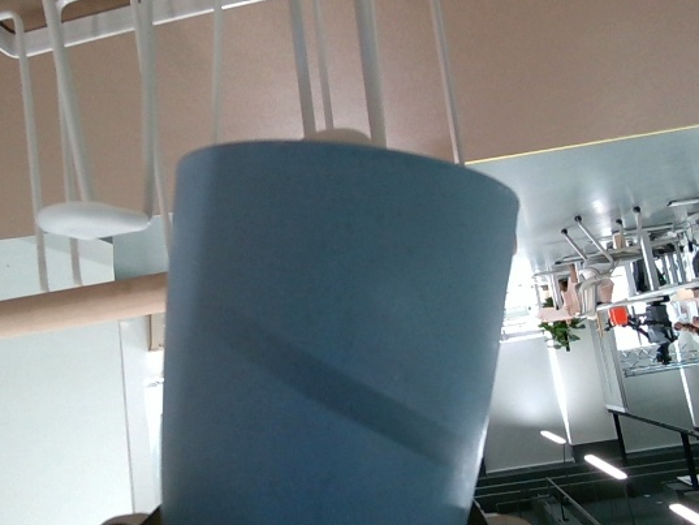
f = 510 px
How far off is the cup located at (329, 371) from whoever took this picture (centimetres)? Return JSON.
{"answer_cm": 7.7}
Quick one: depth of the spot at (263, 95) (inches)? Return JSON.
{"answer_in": 14.8}
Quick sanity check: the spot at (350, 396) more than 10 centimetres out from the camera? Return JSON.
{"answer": false}
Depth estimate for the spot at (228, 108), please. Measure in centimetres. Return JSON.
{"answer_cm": 38.6}
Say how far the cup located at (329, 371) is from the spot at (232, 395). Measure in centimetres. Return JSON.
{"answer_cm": 1.7}
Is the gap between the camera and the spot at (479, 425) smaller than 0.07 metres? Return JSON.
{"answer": false}
